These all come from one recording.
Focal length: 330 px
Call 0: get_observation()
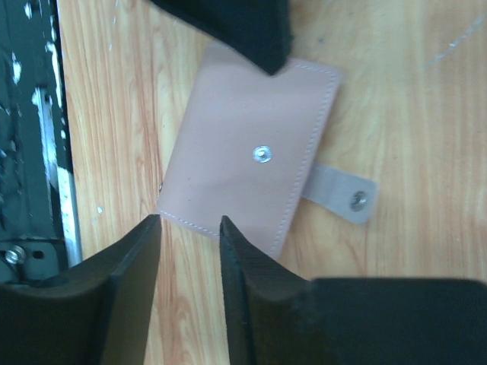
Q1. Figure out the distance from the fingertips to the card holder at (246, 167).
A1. Around 51 mm

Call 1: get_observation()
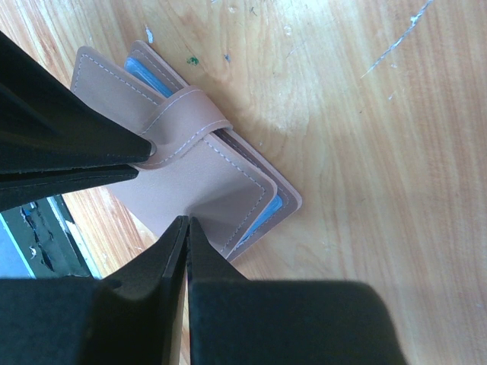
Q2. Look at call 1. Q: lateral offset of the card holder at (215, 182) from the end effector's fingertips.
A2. Right by 12 mm

